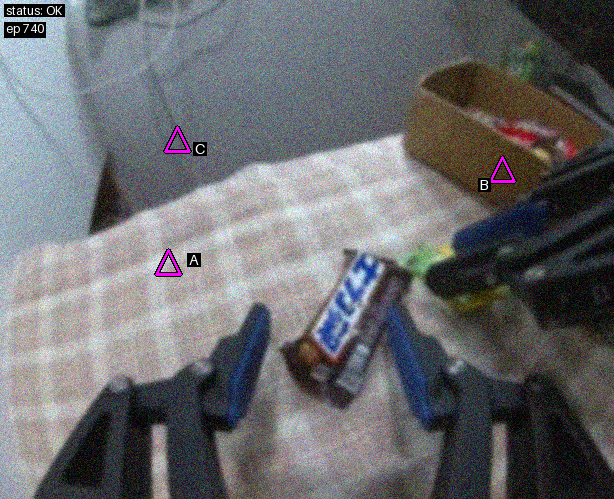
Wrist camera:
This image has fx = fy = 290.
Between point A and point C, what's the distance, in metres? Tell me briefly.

Estimated: 0.482 metres.

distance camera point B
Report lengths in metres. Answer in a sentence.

It's 0.160 metres away.

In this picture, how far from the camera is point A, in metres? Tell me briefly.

Around 0.166 metres.

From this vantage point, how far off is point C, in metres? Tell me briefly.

Roughly 0.542 metres.

